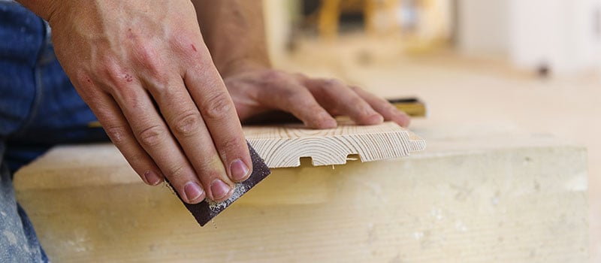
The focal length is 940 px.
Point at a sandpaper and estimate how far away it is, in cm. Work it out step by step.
Pixel: (238, 191)
Endpoints: (194, 217), (266, 164)
Apparent span = √((266 − 194)² + (217 − 164)²) = 89 px
Real span ≈ 6.0 cm
Distance = focal length × real span / apparent span = 940 × 6.0 / 89 = 63.4 cm
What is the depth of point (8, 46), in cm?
78.5
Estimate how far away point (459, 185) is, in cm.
72.9
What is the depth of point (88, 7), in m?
0.58
